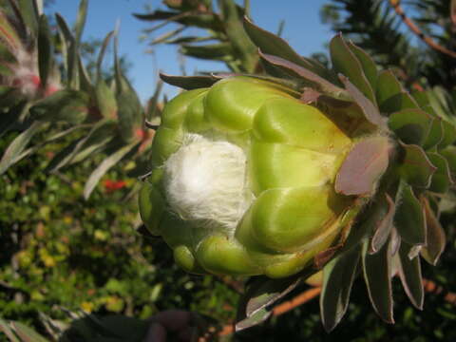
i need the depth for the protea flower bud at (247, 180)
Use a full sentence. Along the camera's viewing axis, the protea flower bud at (247, 180) is 20.5 centimetres out.
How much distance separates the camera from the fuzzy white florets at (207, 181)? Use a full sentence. The depth of the fuzzy white florets at (207, 181) is 21.0 centimetres.
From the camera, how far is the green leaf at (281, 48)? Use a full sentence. The camera is separated from the green leaf at (281, 48) by 23.0 centimetres.
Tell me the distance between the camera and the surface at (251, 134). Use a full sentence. The distance between the lens and the surface at (251, 134) is 20.7 centimetres.
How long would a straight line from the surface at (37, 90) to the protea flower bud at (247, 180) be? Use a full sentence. The vector from the surface at (37, 90) to the protea flower bud at (247, 180) has a length of 13.7 centimetres.
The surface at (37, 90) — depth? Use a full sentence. Seen from the camera, the surface at (37, 90) lies at a depth of 29.6 centimetres.
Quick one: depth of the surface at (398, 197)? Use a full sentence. The surface at (398, 197) appears at a camera distance of 22.3 centimetres.
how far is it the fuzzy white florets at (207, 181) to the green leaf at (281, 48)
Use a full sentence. The distance of the fuzzy white florets at (207, 181) from the green leaf at (281, 48) is about 5.7 centimetres.
